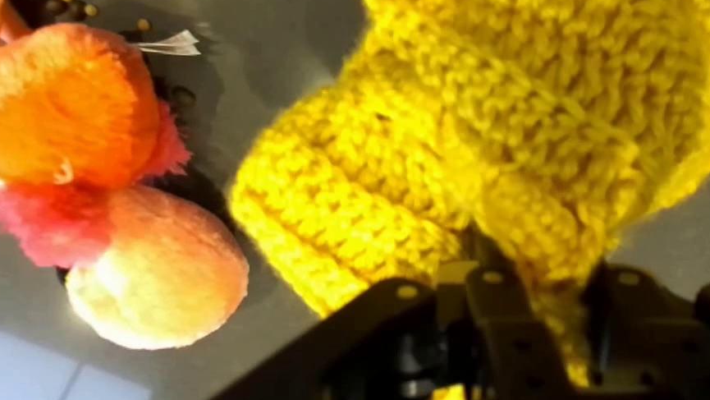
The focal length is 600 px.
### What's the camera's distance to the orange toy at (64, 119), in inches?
9.4 inches

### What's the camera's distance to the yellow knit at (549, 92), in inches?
5.3 inches

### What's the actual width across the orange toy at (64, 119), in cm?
8.4 centimeters

